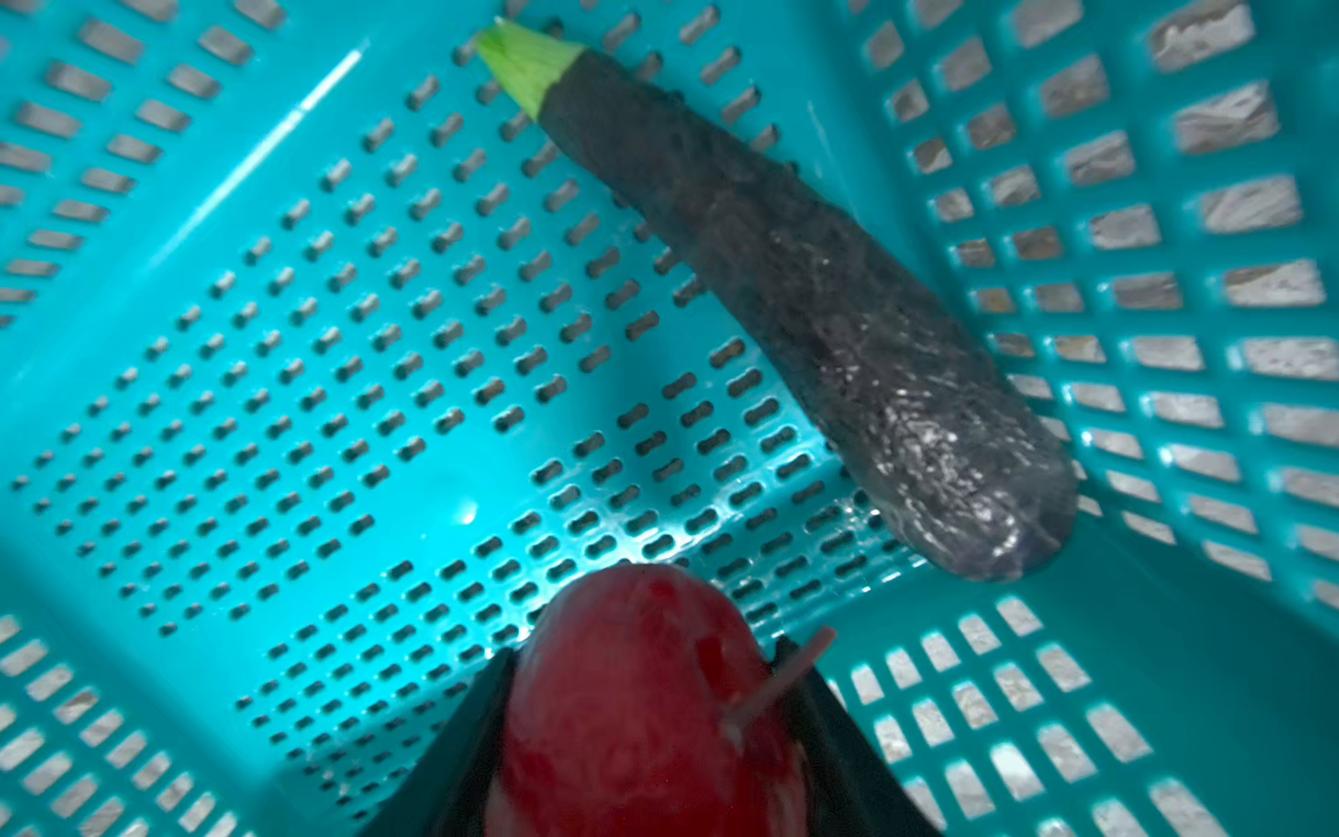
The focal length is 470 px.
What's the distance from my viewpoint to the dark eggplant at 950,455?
9cm

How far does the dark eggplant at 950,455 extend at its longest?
13cm

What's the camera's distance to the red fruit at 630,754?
6cm

